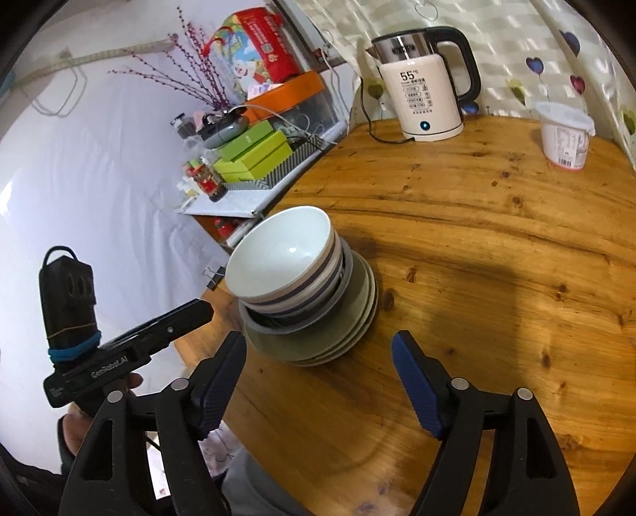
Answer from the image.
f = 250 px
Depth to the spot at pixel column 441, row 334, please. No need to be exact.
20 cm.
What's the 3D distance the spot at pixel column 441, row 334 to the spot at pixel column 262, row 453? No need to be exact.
21 cm.
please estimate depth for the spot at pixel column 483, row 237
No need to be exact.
23 cm.
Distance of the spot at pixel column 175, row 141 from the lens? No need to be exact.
91 cm.
